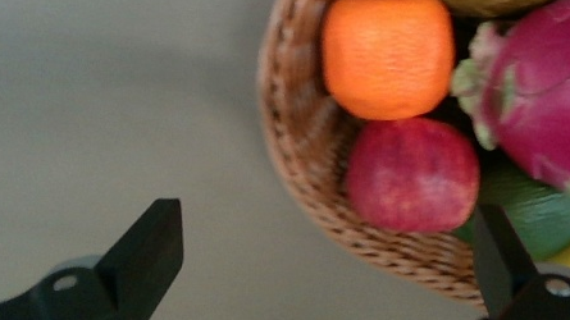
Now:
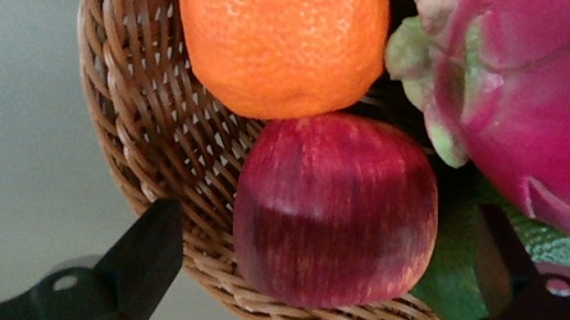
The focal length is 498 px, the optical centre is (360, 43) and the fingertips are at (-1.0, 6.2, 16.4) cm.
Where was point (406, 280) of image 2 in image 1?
[462, 216]
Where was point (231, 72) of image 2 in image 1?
[367, 93]
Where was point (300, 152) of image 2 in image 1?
[399, 141]
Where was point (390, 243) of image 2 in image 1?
[453, 195]
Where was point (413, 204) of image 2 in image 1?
[466, 172]
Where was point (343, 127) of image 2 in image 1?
[425, 125]
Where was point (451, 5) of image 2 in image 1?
[492, 54]
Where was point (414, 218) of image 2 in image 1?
[467, 181]
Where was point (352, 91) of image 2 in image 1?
[432, 103]
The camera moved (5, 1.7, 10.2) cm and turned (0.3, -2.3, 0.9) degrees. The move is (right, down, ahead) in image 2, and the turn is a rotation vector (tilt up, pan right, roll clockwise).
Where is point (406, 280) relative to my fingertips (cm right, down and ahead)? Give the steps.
Same point in image 1: (462, 216)
Lens distortion: small
Without the rotation = (462, 216) rotated by (-0.3, 2.3, -0.9) degrees = (486, 219)
Disparity in x = 486 − 406 = 80 px
Pixels from centre = 486 − 360 = 126 px
Depth = (focal length × move right − pixels from centre × move ahead) / disparity = (498 × 5 − 126 × 10.2) / 80 = (2490 − 1285.2) / 80 = 1204.8 / 80 = 15.1 cm
Right of the camera = (x − centre x) × depth / focal length = (406 − 360) × 15.1 / 498 = 1.4 cm
Down from the camera = (y − centre y) × depth / focal length = (280 − 43) × 15.1 / 498 = 7.2 cm
From the fingertips = (right, down, depth) − fingertips = (1.4, 7.2, 15.1) − (-1.0, 6.2, 16.4) = (2.4, 1.0, -1.3) cm
Is that point where the fingertips would close? maybe
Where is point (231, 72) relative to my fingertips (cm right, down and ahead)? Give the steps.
Same point in image 1: (367, 93)
Lens distortion: small
Without the rotation = (367, 93) rotated by (-0.3, 2.3, -0.9) degrees = (388, 95)
Disparity in x = 388 − 231 = 157 px
Pixels from centre = 388 − 360 = 28 px
Depth = (focal length × move right − pixels from centre × move ahead) / disparity = (498 × 5 − 28 × 10.2) / 157 = (2490 − 285.6) / 157 = 2204.4 / 157 = 14.0 cm
Right of the camera = (x − centre x) × depth / focal length = (231 − 360) × 14.0 / 498 = -3.6 cm
Down from the camera = (y − centre y) × depth / focal length = (72 − 43) × 14.0 / 498 = 0.8 cm
From the fingertips = (right, down, depth) − fingertips = (-3.6, 0.8, 14.0) − (-1.0, 6.2, 16.4) = (-2.6, -5.4, -2.4) cm
Is that point where the fingertips would close? no
